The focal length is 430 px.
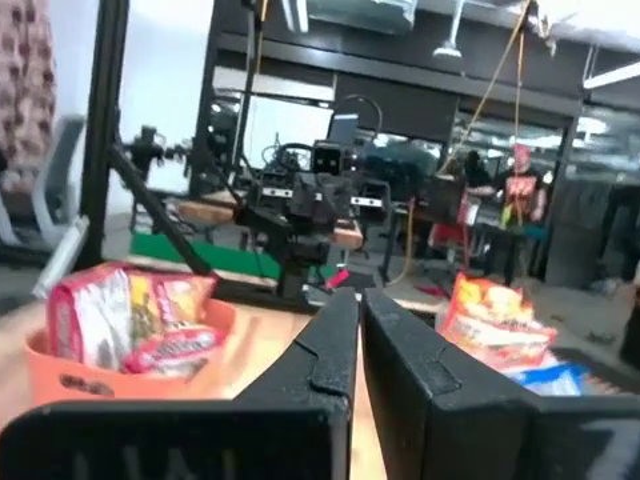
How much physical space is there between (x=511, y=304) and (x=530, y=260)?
4815 millimetres

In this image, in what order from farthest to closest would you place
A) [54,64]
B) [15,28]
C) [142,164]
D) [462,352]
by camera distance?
[54,64] > [15,28] > [142,164] > [462,352]

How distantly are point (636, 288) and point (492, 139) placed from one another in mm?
2403

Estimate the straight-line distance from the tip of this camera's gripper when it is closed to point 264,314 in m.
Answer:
0.642

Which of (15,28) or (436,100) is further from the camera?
(436,100)

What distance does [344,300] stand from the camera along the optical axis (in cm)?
9.7

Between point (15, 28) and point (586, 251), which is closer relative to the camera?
point (15, 28)

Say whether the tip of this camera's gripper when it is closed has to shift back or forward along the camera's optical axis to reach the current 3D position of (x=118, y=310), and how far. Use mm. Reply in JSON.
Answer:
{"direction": "forward", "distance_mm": 326}

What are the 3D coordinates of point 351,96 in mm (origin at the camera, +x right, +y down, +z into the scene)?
(327, -1494, 4508)

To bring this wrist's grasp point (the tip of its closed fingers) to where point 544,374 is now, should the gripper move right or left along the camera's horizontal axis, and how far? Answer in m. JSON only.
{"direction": "right", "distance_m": 0.179}

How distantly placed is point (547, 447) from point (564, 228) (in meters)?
5.478

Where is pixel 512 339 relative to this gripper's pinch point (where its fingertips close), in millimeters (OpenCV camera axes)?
(220, 102, 410)

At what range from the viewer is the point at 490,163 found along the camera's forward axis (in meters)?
4.570

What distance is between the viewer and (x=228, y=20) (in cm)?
394.2

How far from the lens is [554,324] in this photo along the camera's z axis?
3.792 metres

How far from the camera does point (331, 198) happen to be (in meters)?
0.563

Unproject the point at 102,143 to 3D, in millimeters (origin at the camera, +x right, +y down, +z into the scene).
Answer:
(-356, -158, 709)

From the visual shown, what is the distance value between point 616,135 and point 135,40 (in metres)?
4.898

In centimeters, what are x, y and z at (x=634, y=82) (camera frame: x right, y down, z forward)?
(324.6, -163.2, 438.8)

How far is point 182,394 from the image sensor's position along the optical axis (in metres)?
0.375

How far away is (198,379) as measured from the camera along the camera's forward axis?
1.382 ft

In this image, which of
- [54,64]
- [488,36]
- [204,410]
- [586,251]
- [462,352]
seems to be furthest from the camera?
[586,251]

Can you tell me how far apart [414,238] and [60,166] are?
10.739ft

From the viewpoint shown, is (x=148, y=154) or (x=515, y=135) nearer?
(x=148, y=154)

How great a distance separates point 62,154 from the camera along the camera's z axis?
2.202 m

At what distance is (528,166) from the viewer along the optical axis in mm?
4559

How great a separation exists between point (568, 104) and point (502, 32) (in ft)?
3.340
